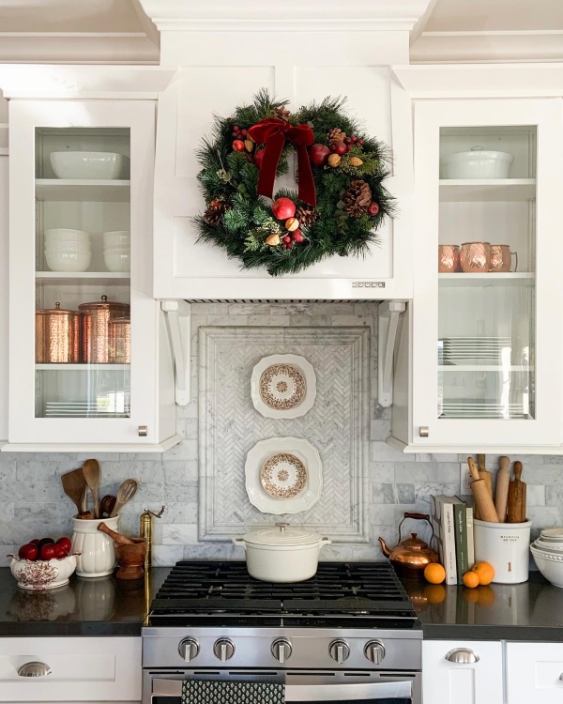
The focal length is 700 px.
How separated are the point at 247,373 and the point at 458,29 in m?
1.37

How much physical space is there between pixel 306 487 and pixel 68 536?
85 centimetres

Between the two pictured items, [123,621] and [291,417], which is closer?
[123,621]

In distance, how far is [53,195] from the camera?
6.82 ft

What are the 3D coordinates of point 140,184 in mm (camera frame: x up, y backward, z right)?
(492, -2049, -415)

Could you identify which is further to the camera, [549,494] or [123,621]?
[549,494]

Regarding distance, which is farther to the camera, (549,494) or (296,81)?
(549,494)

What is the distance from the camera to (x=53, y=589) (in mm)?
2150

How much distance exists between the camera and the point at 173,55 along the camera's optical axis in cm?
205

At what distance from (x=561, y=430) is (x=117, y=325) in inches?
52.9

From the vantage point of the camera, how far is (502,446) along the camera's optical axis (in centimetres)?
206

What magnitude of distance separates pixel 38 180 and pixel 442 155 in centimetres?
120

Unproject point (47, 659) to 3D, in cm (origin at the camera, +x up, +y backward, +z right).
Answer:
(-82, -186, -63)

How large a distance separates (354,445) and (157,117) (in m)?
1.25

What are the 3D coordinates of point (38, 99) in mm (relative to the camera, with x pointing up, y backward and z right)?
(745, -2055, -715)

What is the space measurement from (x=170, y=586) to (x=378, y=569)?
684 millimetres

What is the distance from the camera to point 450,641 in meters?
1.86

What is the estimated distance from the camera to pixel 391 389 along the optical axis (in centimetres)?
239

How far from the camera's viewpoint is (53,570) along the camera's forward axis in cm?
213

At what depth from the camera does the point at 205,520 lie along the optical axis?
2432 millimetres

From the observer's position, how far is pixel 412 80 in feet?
6.56
